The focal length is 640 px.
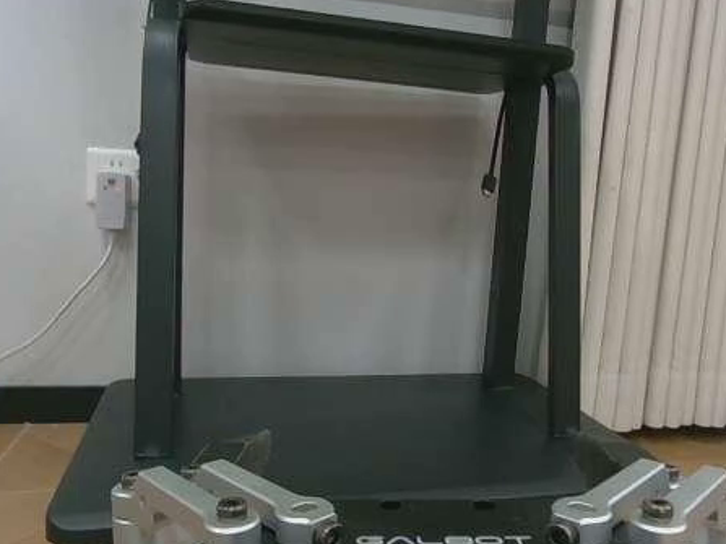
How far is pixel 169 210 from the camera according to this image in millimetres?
735

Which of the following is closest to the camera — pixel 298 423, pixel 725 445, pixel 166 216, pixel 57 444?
pixel 166 216

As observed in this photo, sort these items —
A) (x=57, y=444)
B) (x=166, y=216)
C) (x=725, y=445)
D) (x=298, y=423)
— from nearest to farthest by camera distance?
(x=166, y=216), (x=298, y=423), (x=57, y=444), (x=725, y=445)

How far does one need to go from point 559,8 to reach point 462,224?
399 mm

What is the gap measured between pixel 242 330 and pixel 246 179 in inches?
9.72

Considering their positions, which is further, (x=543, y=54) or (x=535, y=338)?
(x=535, y=338)

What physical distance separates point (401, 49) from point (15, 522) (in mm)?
717

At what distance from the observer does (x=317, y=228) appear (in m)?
1.06

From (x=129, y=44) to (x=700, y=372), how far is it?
106.0 centimetres

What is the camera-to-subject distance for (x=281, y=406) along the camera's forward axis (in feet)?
2.98

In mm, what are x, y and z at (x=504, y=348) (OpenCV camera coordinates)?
(233, 126, 1037)

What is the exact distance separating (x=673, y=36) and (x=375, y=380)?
71.9 cm

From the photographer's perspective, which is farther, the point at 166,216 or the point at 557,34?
the point at 557,34

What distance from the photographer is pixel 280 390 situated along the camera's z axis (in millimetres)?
980

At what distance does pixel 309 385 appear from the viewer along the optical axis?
39.89 inches

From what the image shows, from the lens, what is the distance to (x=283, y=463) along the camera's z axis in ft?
2.39

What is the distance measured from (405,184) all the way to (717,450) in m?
0.70

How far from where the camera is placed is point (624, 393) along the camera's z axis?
1.03 metres

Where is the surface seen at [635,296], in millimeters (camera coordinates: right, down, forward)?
(445, 40, 1017)

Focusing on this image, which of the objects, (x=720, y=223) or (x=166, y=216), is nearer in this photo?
(x=166, y=216)

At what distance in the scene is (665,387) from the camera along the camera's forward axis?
1.05 meters

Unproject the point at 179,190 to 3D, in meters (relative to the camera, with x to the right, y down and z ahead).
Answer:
(-0.215, -0.095, 0.759)

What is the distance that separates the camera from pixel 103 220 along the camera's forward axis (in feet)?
3.18
